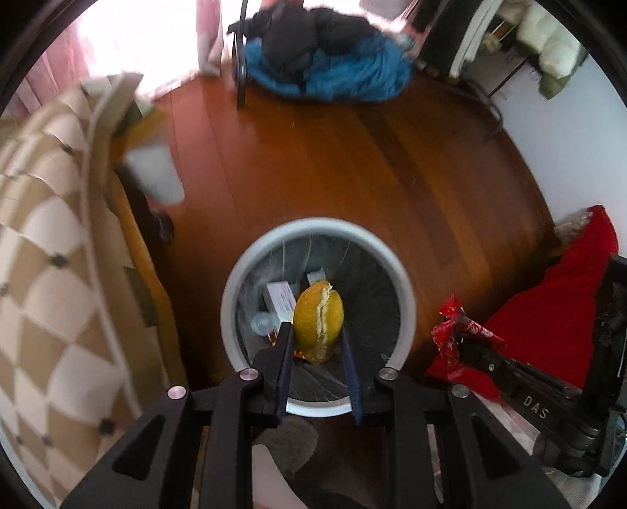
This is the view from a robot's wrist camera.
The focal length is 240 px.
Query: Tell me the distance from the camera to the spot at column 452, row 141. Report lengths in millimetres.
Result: 836 millimetres
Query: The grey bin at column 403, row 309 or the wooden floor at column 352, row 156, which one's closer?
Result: the grey bin
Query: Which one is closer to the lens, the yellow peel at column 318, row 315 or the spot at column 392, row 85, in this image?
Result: the yellow peel at column 318, row 315
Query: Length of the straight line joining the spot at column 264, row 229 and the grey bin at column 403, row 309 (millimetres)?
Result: 383 millimetres
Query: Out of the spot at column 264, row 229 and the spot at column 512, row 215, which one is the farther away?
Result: the spot at column 512, row 215
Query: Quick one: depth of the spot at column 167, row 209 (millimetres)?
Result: 521 millimetres
